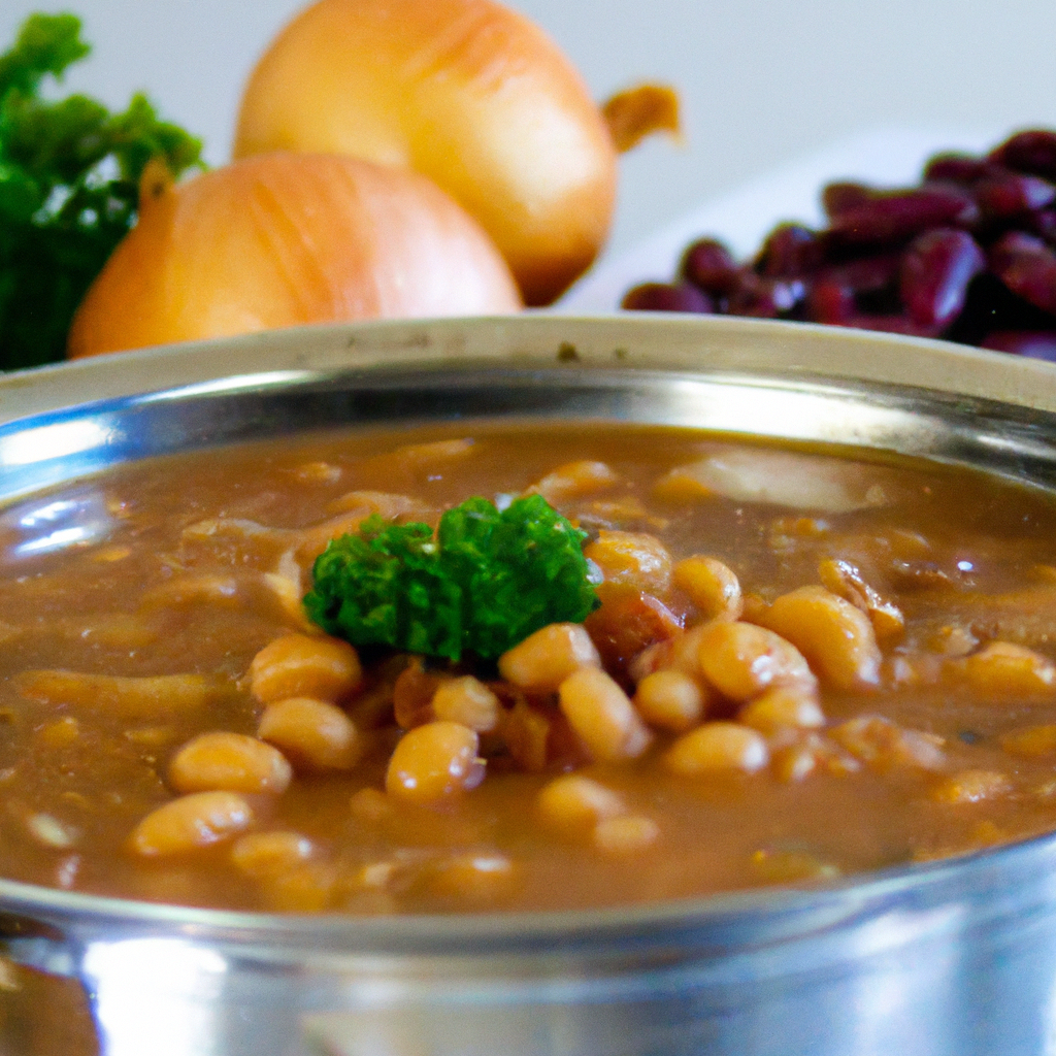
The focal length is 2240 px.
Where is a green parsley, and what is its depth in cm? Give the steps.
Location: (454, 580)
Opposite edges: (304, 599), (585, 565)
Span in pixels = sqrt((585 - 304)^2 + (599 - 565)^2) = 283 px
Physical span ≈ 3.1 cm
Depth = focal length * physical span / span in pixels = 2240 * 3.1 / 283 = 24.5 cm
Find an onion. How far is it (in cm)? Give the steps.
Location: (287, 255)
Opposite edges: (99, 273), (486, 235)
Span in pixels = sqrt((486 - 99)^2 + (273 - 235)^2) = 389 px
Physical span ≈ 5.9 cm
Depth = focal length * physical span / span in pixels = 2240 * 5.9 / 389 = 34.0 cm
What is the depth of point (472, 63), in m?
0.385
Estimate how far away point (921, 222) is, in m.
0.392
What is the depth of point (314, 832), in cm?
22.7
